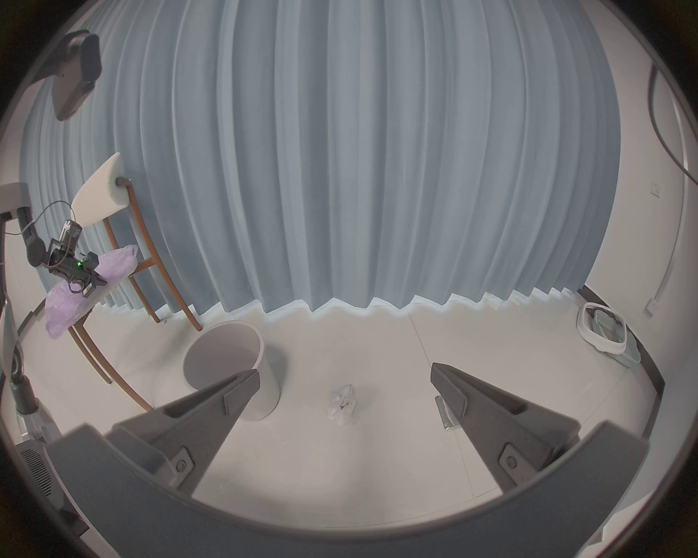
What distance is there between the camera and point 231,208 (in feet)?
2.008

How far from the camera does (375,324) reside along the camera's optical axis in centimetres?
77.5

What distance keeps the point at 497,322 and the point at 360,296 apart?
0.669m

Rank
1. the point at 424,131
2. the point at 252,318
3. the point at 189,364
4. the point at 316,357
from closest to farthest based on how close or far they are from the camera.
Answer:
the point at 189,364
the point at 424,131
the point at 316,357
the point at 252,318

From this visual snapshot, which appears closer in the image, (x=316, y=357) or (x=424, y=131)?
(x=424, y=131)

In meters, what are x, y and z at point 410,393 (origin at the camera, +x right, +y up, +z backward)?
(0.199, -0.356, -0.518)

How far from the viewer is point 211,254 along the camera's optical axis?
2.089 feet

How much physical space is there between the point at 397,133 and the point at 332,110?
0.210 meters

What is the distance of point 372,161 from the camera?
0.487 meters

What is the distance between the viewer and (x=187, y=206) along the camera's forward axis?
0.509 meters

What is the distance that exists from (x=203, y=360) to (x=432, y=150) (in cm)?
90.7

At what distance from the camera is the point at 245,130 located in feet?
1.406

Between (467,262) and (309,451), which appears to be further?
(467,262)

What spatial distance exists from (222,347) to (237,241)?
42.2 cm

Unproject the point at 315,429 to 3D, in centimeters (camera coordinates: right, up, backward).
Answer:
(-9.2, -41.8, -43.6)

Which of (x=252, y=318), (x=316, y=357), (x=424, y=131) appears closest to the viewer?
(x=424, y=131)

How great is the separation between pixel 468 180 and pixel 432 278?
41.3 centimetres

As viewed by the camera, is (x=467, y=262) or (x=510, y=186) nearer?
(x=510, y=186)

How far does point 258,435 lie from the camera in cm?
40.7

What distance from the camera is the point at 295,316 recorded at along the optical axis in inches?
32.02

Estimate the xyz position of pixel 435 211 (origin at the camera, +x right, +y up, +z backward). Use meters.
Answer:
(0.311, 0.244, -0.607)

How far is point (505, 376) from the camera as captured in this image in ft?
1.648

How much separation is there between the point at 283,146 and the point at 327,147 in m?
0.142
